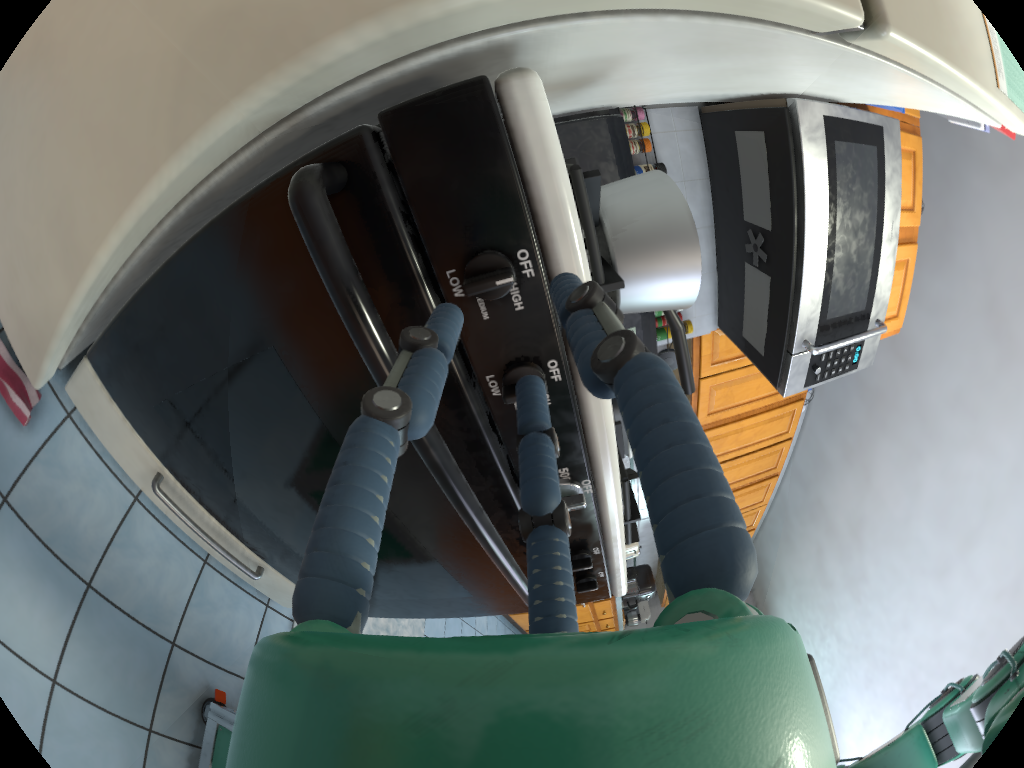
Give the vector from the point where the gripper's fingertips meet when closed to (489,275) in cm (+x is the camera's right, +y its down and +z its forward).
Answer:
(-1.6, -5.0, 5.3)

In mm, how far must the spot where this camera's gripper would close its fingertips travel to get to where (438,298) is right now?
112

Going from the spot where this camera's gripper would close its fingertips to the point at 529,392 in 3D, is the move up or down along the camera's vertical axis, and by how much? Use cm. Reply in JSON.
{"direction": "down", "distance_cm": 2.2}

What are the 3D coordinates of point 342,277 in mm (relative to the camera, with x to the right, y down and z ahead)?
(-94, -59, 179)

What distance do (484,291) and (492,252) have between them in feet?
0.090

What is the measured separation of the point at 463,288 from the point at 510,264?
0.035m

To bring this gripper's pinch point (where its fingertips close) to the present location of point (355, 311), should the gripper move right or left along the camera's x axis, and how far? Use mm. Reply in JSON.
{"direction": "left", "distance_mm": 91}

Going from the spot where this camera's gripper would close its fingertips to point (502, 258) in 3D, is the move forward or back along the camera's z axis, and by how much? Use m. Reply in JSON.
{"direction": "forward", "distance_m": 0.057}

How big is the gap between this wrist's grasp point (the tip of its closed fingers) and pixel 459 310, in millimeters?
31

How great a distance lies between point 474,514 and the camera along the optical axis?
30.4cm

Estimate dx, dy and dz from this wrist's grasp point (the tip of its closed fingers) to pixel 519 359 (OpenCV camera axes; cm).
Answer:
(0.4, -0.1, 11.2)

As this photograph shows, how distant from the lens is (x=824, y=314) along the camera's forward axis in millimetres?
650

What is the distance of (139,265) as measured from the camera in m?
0.219

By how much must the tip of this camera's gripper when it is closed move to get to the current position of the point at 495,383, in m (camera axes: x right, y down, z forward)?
(-0.015, 0.018, 0.124)

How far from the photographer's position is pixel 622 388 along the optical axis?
0.080 m

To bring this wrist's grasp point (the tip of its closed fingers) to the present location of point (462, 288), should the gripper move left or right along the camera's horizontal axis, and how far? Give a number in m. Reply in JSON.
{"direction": "left", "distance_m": 0.032}

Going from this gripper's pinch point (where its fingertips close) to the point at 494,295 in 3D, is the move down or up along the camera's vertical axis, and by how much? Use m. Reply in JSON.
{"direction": "up", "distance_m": 0.041}

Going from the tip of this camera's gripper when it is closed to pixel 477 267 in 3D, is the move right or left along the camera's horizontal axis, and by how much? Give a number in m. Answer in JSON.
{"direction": "left", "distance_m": 0.024}

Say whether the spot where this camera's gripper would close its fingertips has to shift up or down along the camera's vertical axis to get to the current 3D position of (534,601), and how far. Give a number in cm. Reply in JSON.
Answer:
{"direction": "down", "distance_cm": 8.8}

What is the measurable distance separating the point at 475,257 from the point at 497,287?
0.026 meters
